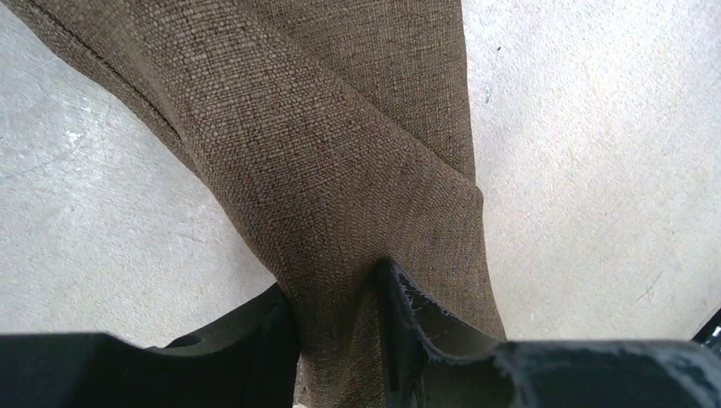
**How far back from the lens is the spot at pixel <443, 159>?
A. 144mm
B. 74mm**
A. 144mm

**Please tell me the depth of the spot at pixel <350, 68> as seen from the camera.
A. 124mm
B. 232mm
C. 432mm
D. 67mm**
A. 124mm

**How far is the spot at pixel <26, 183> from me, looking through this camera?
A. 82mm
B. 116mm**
B. 116mm

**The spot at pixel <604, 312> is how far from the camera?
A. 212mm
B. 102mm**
A. 212mm

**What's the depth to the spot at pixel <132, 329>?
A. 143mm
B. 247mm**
A. 143mm

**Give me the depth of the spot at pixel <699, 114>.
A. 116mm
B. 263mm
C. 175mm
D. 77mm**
C. 175mm

